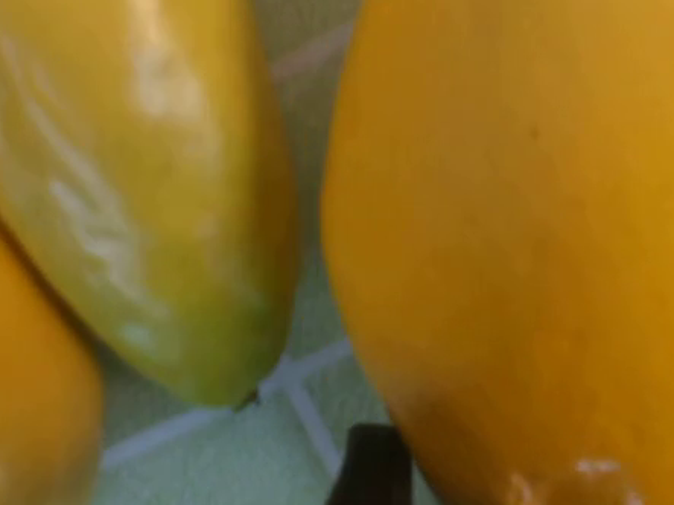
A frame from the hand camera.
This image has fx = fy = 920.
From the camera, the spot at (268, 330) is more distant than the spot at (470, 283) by 0.031 metres.
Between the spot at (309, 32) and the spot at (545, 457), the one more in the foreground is the spot at (545, 457).
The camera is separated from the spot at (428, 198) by 0.081 metres.
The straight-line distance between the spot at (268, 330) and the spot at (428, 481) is 0.027 metres.
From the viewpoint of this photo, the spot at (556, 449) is 0.079 metres away.
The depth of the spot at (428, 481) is 0.097 metres.
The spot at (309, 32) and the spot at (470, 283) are 0.055 metres apart.
